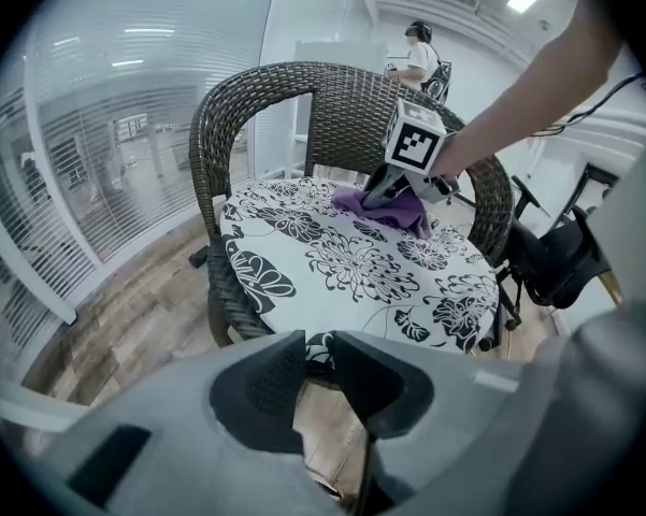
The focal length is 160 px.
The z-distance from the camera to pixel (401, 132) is 16.2 centimeters.
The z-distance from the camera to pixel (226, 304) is 11.6 centimeters.
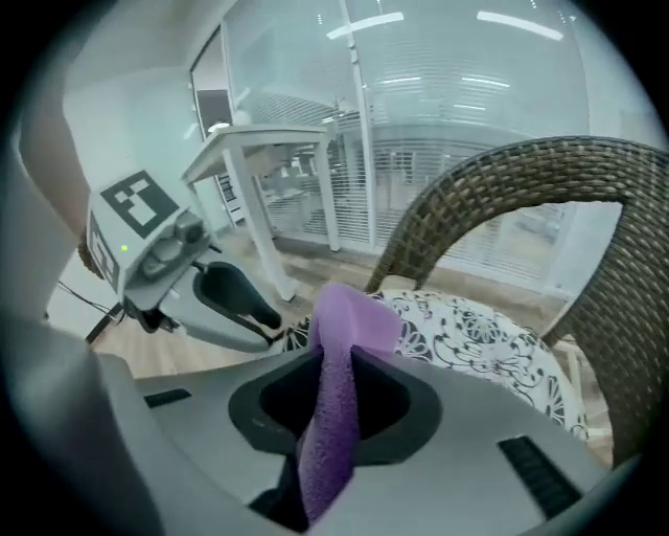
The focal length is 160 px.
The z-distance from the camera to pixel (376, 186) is 79.9 centimeters.
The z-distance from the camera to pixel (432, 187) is 16.7 centimeters.
